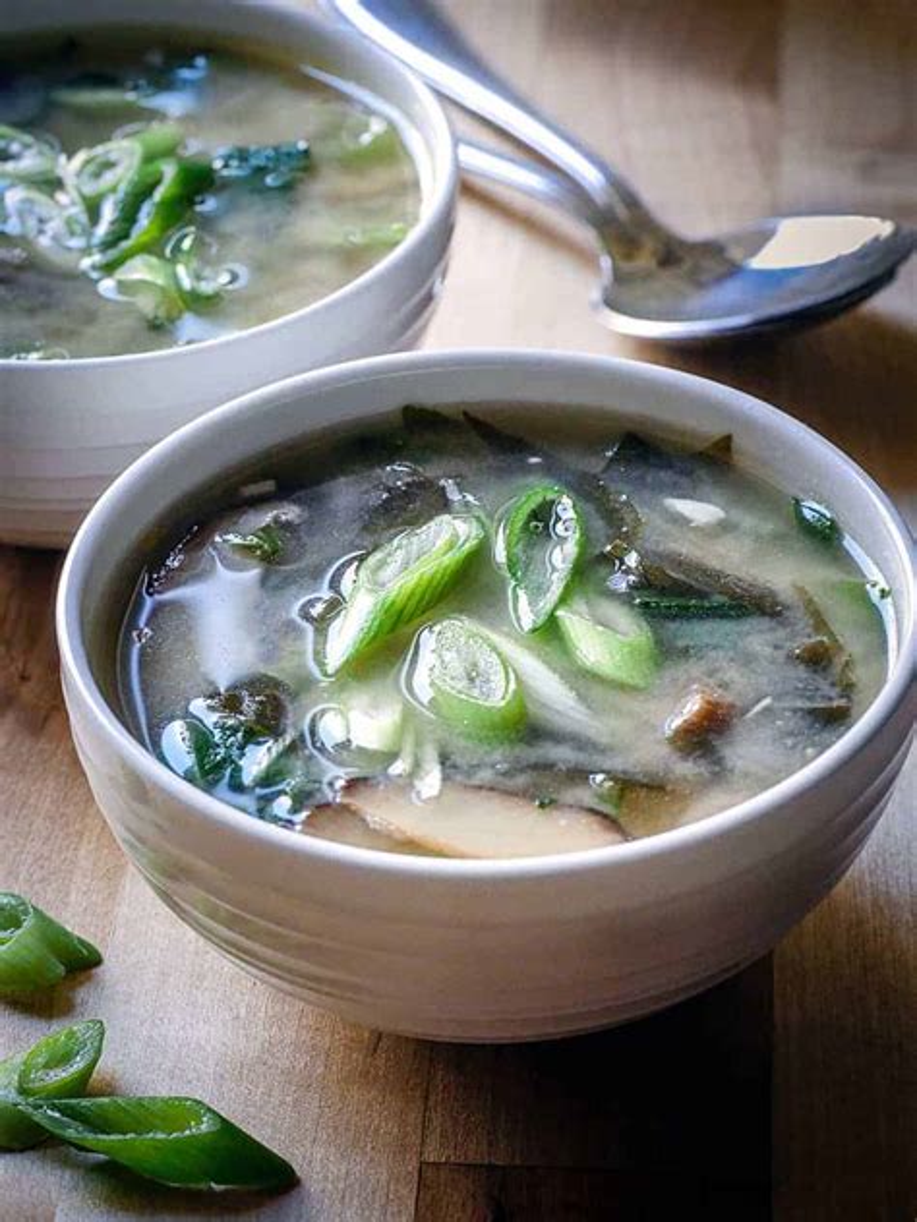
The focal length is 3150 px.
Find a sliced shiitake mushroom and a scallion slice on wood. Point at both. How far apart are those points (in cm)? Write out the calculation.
Sliced shiitake mushroom: pixel (480, 822), depth ≈ 45.0 cm
Scallion slice on wood: pixel (167, 1141), depth ≈ 45.1 cm
Difference across the image ≈ 6.4 cm
Depth difference = 45.1 - 45.0 = 0.1 cm
Straight-line distance = sqrt(difference across the image^2 + depth difference^2) = sqrt(6.4^2 + 0.1^2) = 6.4 cm
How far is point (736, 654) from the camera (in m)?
0.481
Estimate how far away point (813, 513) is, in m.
0.500
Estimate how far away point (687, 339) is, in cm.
64.3
